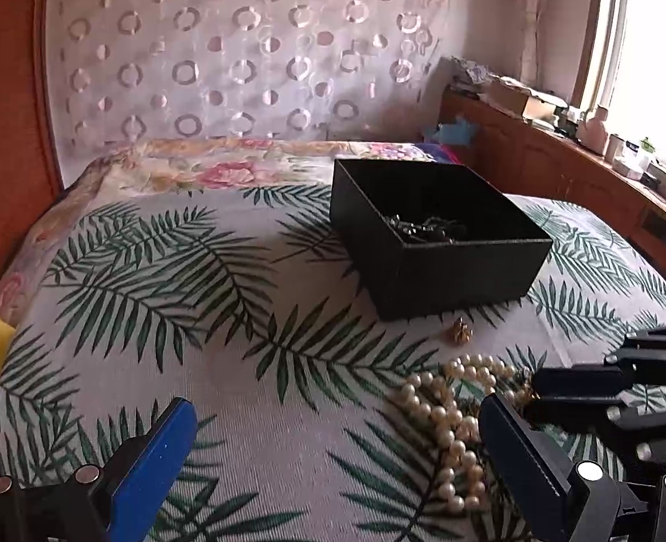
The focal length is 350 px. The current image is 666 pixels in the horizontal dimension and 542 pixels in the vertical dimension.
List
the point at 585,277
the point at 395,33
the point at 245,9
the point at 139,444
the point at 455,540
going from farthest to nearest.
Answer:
the point at 395,33 → the point at 245,9 → the point at 585,277 → the point at 455,540 → the point at 139,444

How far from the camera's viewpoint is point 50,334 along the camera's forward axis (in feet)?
0.565

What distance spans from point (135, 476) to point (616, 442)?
0.180 m

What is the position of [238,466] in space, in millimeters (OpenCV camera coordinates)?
(-42, 85, 133)

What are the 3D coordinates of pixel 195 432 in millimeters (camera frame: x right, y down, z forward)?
(-47, 53, 103)

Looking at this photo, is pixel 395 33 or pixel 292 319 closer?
pixel 292 319

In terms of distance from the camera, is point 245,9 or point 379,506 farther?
point 245,9

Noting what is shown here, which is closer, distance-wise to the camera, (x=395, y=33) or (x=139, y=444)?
(x=139, y=444)

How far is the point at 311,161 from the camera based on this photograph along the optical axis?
48.16 inches

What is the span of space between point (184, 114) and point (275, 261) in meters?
1.926

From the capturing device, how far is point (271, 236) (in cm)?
27.9

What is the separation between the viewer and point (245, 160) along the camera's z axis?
1.193m

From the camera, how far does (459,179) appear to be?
304mm

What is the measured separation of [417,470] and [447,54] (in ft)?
7.924

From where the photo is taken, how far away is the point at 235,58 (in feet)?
5.397

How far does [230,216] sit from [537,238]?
25.1cm

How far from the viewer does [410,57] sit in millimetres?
1847

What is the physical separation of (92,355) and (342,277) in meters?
0.173

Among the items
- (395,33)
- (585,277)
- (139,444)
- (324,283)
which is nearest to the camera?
(139,444)

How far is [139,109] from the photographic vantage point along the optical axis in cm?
163.6

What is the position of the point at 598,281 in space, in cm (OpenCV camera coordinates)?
(27.2, 0.5, 28.6)

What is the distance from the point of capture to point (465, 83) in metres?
1.909

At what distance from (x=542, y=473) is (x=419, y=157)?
4.754 ft
